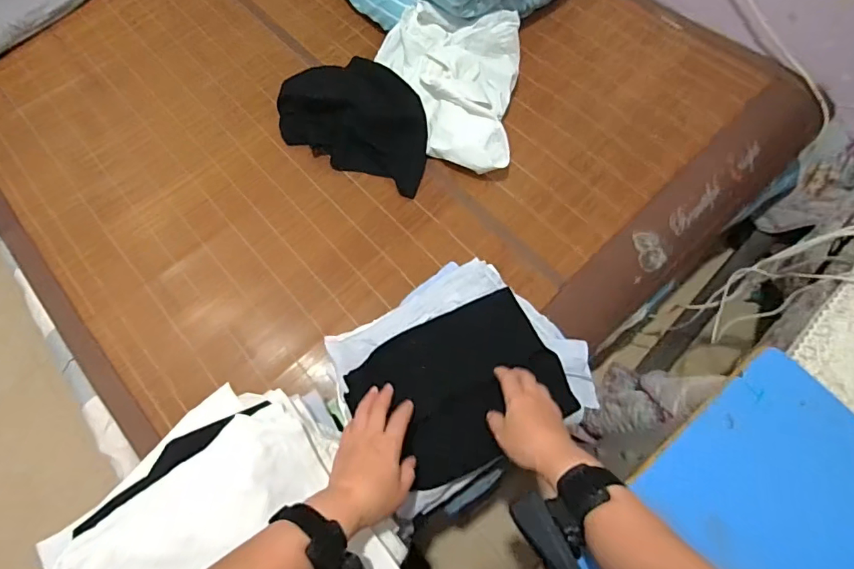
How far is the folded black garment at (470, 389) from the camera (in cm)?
61.5
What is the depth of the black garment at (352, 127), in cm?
103.9
